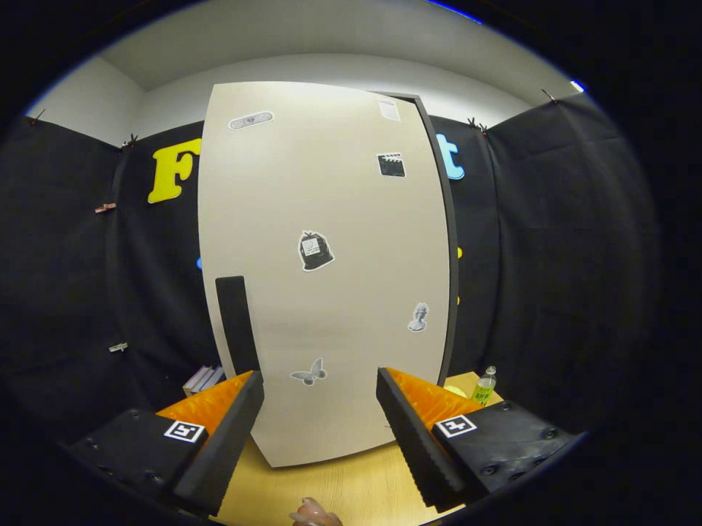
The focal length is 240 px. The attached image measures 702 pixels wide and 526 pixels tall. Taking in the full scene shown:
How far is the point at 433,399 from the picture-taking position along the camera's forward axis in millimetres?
95

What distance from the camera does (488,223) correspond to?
1.07 meters

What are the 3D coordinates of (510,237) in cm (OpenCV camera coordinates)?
(81.5, -15.8, 102.2)

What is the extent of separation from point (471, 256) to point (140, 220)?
1.46 m

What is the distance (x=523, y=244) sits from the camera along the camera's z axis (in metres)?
0.94

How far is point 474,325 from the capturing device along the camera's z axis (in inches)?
42.54

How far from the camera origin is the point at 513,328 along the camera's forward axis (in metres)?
0.95

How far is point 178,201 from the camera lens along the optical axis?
27.73 inches

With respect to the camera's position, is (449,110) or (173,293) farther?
(449,110)

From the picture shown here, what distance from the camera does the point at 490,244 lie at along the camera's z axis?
3.535ft

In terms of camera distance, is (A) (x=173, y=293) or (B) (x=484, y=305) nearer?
(A) (x=173, y=293)

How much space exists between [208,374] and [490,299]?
1.26m

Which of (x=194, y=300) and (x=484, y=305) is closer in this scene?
(x=194, y=300)

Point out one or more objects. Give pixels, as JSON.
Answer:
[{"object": "shut cabinet door", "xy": [320, 278]}]

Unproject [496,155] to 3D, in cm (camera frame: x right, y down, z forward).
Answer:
(84.5, -69.0, 103.8)

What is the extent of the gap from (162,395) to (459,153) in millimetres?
1935

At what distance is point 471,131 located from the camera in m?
1.08

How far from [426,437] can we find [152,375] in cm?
109.8
